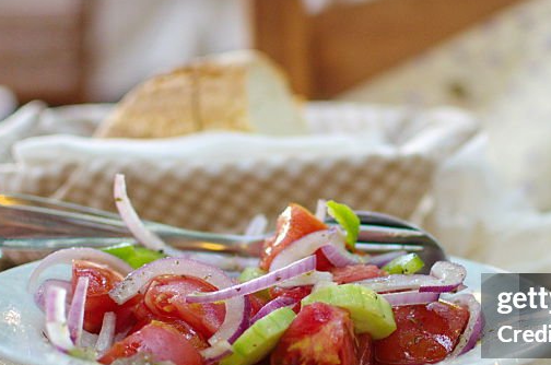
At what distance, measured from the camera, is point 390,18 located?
1608 mm

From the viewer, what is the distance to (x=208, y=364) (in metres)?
0.53

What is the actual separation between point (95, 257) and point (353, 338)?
6.9 inches

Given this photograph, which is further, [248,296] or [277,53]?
[277,53]

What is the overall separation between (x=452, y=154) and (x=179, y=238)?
0.29 metres

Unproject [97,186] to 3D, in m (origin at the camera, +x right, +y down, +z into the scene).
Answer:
(-0.13, 0.00, 0.86)

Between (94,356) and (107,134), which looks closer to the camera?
(94,356)

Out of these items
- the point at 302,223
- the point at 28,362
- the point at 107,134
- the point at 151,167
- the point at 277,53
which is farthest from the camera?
the point at 277,53

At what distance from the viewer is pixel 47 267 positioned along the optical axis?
624 millimetres

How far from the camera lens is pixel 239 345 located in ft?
1.70

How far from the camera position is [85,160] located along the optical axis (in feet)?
2.84

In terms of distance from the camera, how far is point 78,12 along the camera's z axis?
2622mm

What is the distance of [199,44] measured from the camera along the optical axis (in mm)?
2740

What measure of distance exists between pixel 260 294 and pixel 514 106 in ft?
3.73

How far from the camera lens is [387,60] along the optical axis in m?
1.59

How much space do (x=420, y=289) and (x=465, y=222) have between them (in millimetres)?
407

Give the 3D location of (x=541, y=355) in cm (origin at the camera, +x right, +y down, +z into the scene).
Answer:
(12, 8, 52)

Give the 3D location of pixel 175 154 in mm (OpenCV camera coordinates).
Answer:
(-73, -20, 868)

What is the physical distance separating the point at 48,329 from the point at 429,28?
3.80 ft

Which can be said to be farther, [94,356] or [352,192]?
[352,192]

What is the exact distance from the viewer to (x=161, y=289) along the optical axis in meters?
0.57

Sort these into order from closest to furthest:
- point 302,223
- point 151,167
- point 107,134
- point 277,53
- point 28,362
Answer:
point 28,362 < point 302,223 < point 151,167 < point 107,134 < point 277,53

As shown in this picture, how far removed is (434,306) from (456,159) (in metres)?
0.41
